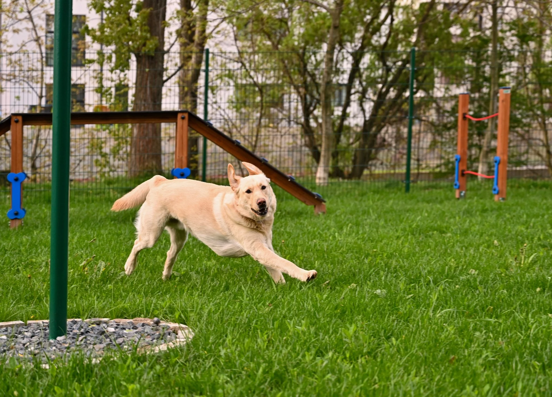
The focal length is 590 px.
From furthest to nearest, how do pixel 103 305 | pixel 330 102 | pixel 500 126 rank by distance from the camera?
1. pixel 330 102
2. pixel 500 126
3. pixel 103 305

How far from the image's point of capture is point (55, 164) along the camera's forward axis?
289 centimetres

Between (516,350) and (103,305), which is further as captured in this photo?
(103,305)

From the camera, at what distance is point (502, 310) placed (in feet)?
12.2

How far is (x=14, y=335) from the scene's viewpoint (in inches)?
126

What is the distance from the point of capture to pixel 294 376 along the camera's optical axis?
2.71 m

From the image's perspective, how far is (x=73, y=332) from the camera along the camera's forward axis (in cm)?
323

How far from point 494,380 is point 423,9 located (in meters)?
13.2

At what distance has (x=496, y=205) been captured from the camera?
8.89 m

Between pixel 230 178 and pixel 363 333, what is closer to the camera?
pixel 363 333

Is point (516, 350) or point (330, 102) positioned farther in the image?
point (330, 102)

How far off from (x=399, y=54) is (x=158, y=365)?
41.3 ft

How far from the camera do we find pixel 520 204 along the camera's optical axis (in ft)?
29.6

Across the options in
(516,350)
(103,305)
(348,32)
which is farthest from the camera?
(348,32)

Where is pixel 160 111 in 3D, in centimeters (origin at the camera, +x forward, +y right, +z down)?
(748, -146, -110)

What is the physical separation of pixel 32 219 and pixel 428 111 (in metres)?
8.05

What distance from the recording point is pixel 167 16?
14.4 metres

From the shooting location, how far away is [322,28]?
14.1 m

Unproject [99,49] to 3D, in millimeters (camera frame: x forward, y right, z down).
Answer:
(11945, -3557, -2999)

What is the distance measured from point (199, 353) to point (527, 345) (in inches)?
66.8

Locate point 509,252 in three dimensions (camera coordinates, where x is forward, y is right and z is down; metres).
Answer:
(5.54, 2.19, 0.51)

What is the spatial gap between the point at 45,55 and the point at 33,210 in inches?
223

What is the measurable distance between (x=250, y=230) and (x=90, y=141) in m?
7.05
